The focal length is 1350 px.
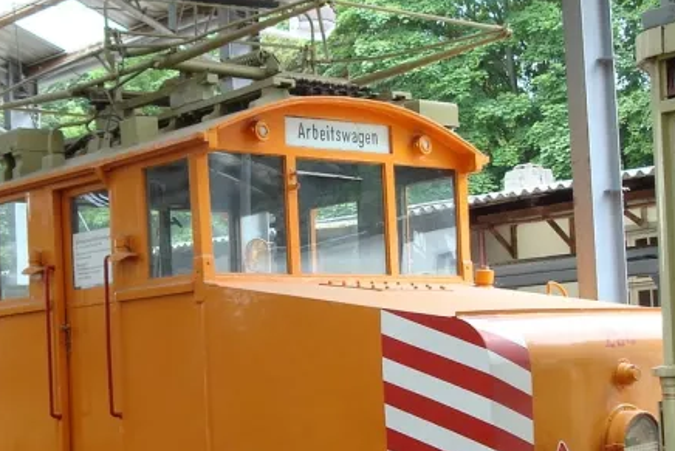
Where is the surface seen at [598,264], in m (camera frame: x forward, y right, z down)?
(13.58, 2.60, 0.39)

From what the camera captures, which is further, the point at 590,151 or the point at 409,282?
the point at 590,151

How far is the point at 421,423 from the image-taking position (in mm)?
5662

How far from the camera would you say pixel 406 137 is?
7403 millimetres

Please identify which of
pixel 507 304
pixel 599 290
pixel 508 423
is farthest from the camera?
pixel 599 290

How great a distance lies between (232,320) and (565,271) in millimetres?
9836

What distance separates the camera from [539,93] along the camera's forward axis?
959 inches

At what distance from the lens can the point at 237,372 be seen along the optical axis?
6396 millimetres

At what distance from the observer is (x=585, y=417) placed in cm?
580

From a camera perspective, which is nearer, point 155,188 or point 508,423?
point 508,423

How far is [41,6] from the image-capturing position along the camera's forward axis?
19.9 metres

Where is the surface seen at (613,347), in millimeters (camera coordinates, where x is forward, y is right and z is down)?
(6015, 1226, 544)

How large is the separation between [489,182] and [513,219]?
8.36 meters

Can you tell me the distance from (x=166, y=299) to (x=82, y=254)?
907mm

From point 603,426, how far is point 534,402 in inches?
18.7

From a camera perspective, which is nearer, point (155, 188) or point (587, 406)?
point (587, 406)

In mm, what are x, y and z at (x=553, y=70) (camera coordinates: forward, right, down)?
(24544, 3848, -2746)

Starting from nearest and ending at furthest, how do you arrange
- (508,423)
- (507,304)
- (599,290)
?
(508,423), (507,304), (599,290)

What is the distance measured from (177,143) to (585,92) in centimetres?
792

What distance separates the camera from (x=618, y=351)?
6.03 metres

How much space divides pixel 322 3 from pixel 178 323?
175 cm

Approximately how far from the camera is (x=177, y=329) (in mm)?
6748

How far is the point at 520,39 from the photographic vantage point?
25.6 m
